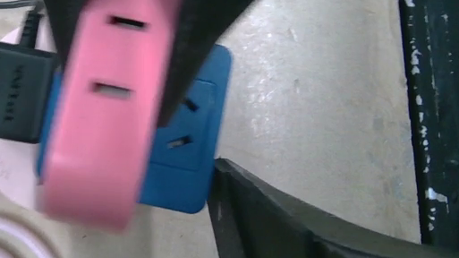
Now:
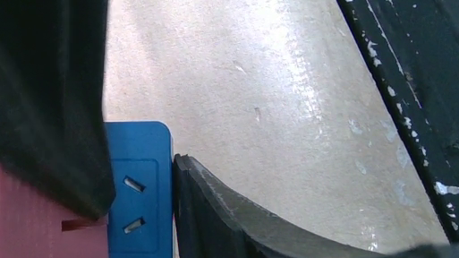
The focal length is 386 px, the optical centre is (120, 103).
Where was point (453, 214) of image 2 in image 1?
[433, 217]
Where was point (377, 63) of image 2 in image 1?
[415, 71]
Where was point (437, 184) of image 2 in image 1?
[430, 189]
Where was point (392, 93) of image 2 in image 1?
[419, 102]
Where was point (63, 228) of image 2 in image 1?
moved
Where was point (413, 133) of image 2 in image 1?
[425, 142]
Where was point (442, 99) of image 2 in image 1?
[457, 120]
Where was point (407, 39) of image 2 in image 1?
[447, 58]
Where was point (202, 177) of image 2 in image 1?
on the gripper
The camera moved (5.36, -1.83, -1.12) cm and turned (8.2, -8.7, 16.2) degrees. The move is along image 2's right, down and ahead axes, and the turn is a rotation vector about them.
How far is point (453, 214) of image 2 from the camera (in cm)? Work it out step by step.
In image 1: (433, 217)
Lens distortion: too large to triangulate
Depth ~ 18.1 cm
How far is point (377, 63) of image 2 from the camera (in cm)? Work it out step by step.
In image 1: (415, 71)
Lens distortion: small
Without the rotation = (415, 71) rotated by (-8.2, 8.7, -16.2) degrees = (497, 25)
Parallax in x = 497 - 377 = 120 px
Pixels from centre = 497 - 120 = 377 px
Depth = (focal length * move right - pixels from centre * move ahead) / parallax = (386 * 5.36 - 377 * (-1.12)) / 120 = (2068.96 - (-422.24)) / 120 = 2491.2 / 120 = 20.8 cm
